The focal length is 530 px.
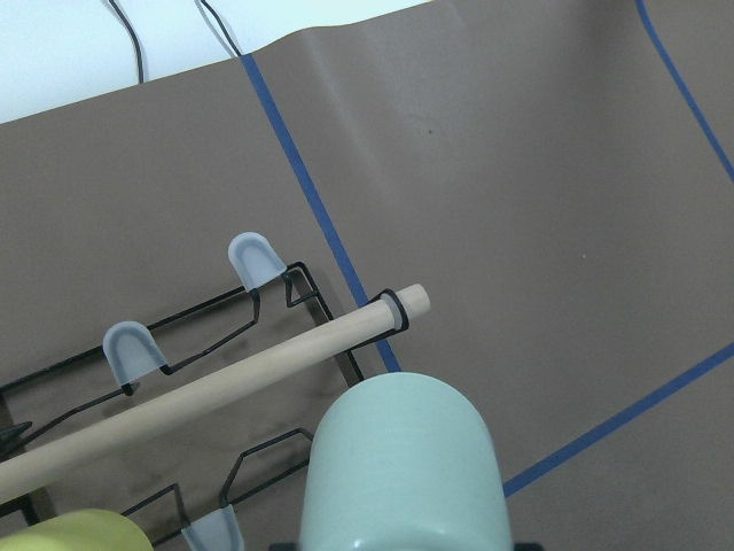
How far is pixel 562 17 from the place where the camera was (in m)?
0.50

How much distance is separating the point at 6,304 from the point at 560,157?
1.461 feet

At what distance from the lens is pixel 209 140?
407 mm

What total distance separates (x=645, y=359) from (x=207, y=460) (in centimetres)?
35.7

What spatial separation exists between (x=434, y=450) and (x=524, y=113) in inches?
15.39

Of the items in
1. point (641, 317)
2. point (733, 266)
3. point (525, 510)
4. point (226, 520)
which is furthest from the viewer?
point (733, 266)

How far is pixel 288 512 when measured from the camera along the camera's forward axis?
36.5 cm

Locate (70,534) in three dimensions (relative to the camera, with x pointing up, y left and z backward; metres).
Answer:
(-0.106, 0.122, -0.218)

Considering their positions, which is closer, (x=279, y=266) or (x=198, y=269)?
(x=279, y=266)

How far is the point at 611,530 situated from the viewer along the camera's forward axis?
1.346 feet

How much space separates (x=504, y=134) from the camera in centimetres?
46.3

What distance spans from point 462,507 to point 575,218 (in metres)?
0.37

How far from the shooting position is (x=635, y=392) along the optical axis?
17.28 inches

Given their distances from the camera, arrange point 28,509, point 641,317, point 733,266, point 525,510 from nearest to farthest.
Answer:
point 28,509
point 525,510
point 641,317
point 733,266

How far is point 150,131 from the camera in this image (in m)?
0.40

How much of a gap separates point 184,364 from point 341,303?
0.12m

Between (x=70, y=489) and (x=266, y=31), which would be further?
(x=266, y=31)

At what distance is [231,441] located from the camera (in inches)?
14.38

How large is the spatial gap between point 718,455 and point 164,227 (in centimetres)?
48.2

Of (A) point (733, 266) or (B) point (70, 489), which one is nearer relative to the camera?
(B) point (70, 489)

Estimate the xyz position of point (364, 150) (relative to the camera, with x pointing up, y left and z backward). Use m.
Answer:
(0.103, 0.002, -0.432)

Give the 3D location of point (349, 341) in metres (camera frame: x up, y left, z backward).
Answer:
(-0.026, 0.007, -0.214)

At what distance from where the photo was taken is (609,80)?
499mm
